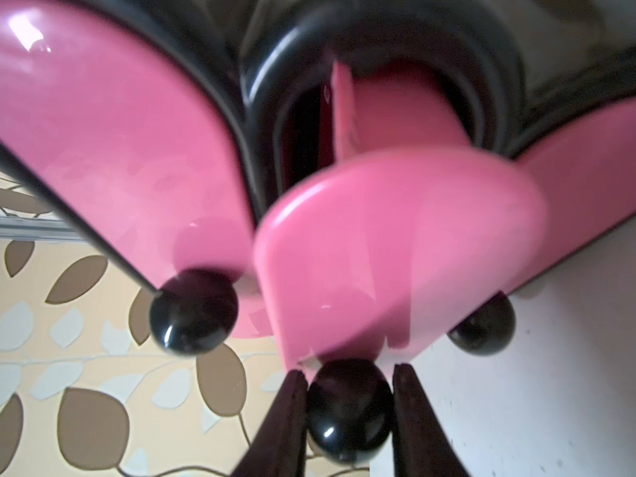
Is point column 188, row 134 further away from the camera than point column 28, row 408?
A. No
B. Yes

A.

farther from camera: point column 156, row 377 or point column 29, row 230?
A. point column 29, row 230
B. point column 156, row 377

A.

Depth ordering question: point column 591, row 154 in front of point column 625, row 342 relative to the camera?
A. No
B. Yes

B.

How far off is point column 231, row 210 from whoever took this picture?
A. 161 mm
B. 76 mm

B.

